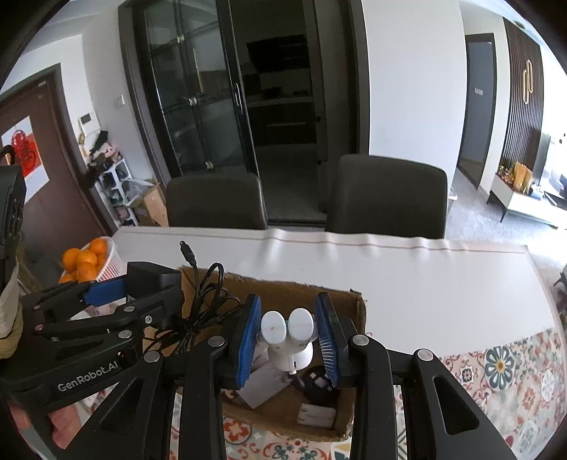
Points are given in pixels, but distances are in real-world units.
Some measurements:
<question>What's the spatial distance between the spot at pixel (372,236) and the spot at pixel (150,237)?</question>
<answer>approx. 648 millimetres</answer>
<question>Distance of the spot at pixel (269,89) relative to the spot at pixel (204,114)?</question>
<answer>approx. 2120 millimetres</answer>
<question>How far off is the spot at pixel (464,158) from the spot at pixel (127,279)?</question>
<answer>approx. 4029 millimetres</answer>
<question>Which is at less depth: the spot at pixel (464,158) or the spot at pixel (327,425)?</question>
<answer>the spot at pixel (327,425)</answer>
<question>Compute the depth of the spot at pixel (204,114) in camera coordinates.</question>
<answer>approx. 1215 millimetres</answer>
<question>Check the photo: how much farther is the spot at pixel (269,89) than the spot at pixel (150,237)?</question>
<answer>approx. 2113 millimetres</answer>
<question>Which is at less depth: the spot at pixel (372,236) or the spot at pixel (127,279)?</question>
<answer>the spot at pixel (127,279)</answer>
